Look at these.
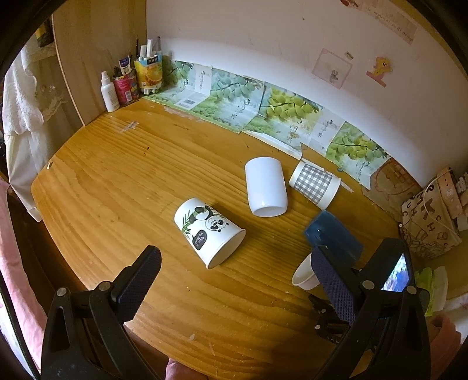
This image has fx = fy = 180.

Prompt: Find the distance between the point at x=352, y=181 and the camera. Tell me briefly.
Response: The point at x=352, y=181 sits about 383 millimetres away.

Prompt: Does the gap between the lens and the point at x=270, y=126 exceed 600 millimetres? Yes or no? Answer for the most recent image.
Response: No.

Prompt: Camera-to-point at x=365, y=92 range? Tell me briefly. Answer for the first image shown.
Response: Roughly 257 millimetres from the viewpoint.

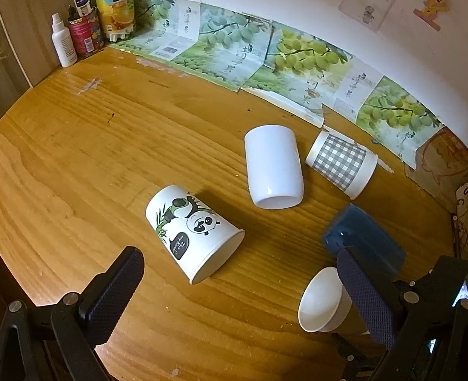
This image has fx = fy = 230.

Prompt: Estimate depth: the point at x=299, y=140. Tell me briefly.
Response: Maybe 336 millimetres.

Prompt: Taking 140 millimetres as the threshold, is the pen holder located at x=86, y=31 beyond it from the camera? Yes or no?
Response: Yes.

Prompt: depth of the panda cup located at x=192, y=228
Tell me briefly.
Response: Roughly 198 millimetres from the viewpoint.

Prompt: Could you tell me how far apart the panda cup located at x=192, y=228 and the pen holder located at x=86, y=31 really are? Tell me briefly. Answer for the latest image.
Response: Best guess: 478 millimetres.

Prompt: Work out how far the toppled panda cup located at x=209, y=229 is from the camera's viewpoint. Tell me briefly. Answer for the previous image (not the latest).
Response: Its depth is about 215 millimetres.

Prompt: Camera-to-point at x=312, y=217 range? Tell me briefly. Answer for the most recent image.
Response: Approximately 286 millimetres.

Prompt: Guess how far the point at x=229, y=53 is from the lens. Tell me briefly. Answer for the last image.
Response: About 412 millimetres from the camera.

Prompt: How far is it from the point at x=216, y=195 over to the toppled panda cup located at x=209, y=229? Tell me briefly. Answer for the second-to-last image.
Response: It comes to 106 millimetres.

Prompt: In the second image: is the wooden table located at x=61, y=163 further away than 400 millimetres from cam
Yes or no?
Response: No.

